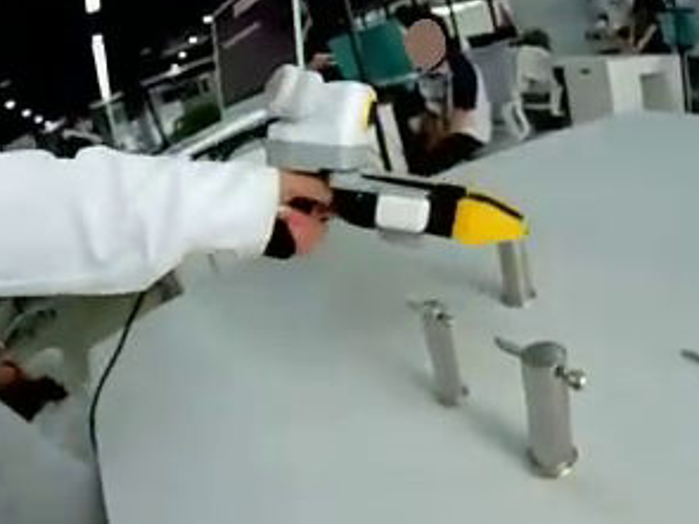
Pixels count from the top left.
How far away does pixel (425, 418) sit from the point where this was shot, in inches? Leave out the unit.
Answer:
10.8
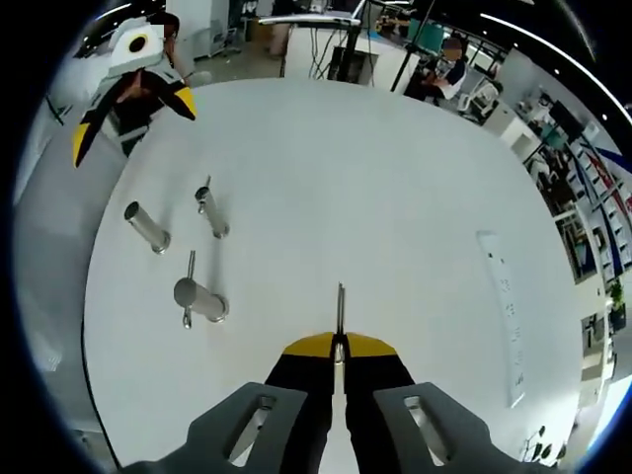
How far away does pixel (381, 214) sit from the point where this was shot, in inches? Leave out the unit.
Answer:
9.4
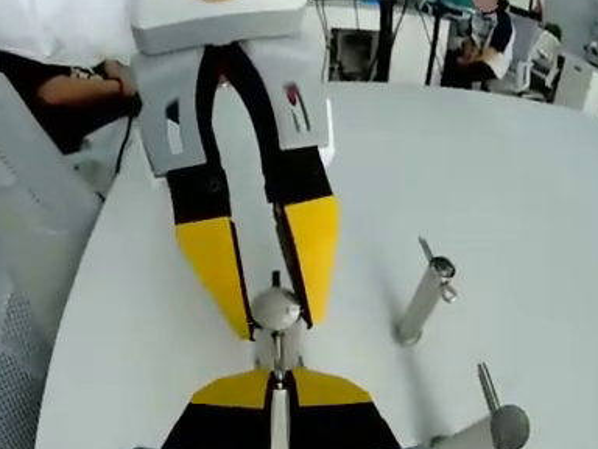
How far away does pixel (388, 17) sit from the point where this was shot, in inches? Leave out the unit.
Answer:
27.7
